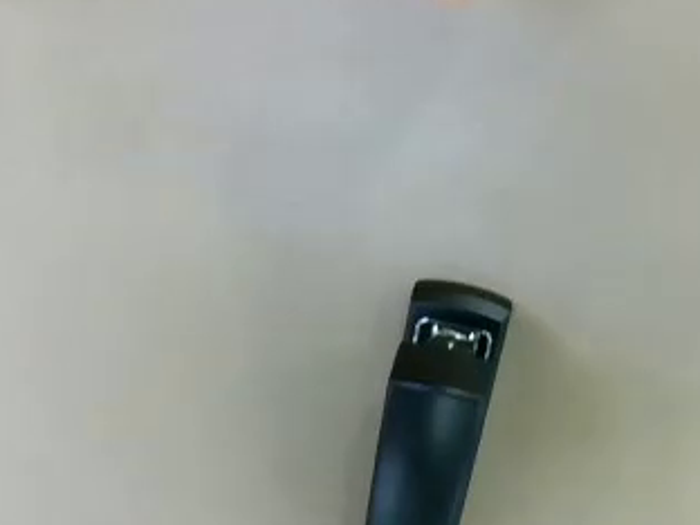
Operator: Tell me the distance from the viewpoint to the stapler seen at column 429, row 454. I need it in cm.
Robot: Maybe 22.0 cm.
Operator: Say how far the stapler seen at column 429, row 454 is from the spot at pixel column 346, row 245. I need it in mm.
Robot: About 80 mm.
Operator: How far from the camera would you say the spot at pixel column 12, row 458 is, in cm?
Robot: 33.0 cm or so.
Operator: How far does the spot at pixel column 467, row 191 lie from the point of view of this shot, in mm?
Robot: 255 mm, roughly.
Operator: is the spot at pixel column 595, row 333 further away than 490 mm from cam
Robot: no
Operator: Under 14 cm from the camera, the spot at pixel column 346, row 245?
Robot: no
